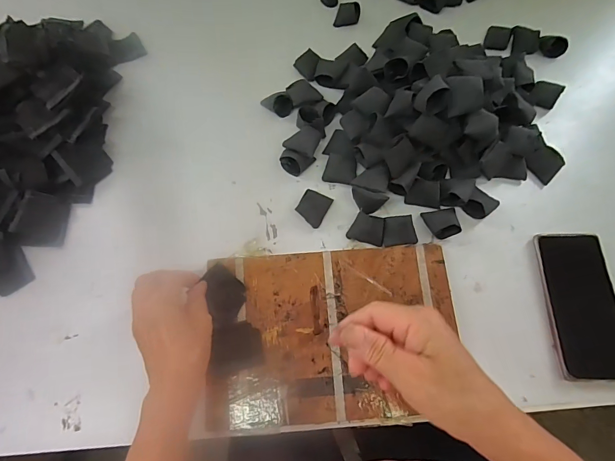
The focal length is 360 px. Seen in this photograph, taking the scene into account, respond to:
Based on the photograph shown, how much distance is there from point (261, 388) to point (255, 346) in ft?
0.14

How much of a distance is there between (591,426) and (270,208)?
1.12 meters

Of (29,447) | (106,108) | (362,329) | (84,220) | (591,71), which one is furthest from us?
(591,71)

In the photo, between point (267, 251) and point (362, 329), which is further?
point (267, 251)

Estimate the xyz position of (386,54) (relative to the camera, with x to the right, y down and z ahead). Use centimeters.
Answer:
(11.1, -24.5, 50.1)

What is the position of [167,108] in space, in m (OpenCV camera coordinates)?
(-0.195, -0.170, 0.503)

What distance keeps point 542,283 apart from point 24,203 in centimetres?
61.8

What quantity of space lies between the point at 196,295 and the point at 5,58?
36.8cm

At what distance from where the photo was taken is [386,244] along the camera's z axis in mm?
428

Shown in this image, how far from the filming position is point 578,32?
1.857 feet

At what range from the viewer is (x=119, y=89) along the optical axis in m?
0.51

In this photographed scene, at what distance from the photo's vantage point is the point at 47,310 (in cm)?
41.1

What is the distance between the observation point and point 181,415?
29.7 cm

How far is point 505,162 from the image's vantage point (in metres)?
0.45

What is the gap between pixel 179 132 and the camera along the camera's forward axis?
1.610 ft

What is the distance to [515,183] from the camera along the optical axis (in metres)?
0.46

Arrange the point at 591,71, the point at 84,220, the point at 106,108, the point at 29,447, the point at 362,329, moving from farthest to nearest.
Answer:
the point at 591,71 > the point at 106,108 > the point at 84,220 > the point at 29,447 > the point at 362,329

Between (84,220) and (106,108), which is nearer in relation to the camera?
(84,220)

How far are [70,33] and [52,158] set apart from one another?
0.23m

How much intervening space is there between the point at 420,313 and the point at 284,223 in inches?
9.55

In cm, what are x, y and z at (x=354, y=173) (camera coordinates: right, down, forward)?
(6.0, -7.3, 46.0)

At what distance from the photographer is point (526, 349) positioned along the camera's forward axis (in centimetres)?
39.5

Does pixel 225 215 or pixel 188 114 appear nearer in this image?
pixel 225 215
